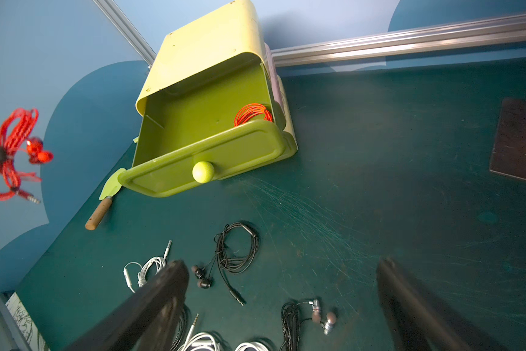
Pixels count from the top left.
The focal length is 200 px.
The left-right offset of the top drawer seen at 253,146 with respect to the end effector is 28 mm to the left.
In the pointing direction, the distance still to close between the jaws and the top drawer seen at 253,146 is 151 mm.
